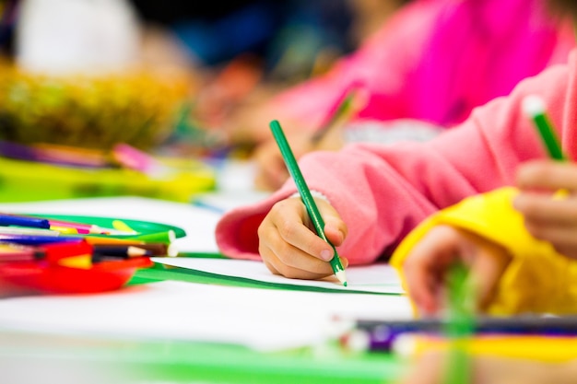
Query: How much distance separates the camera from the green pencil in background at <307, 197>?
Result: Looks like 94.6 centimetres.
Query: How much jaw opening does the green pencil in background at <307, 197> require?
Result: Probably around 0.8 centimetres.
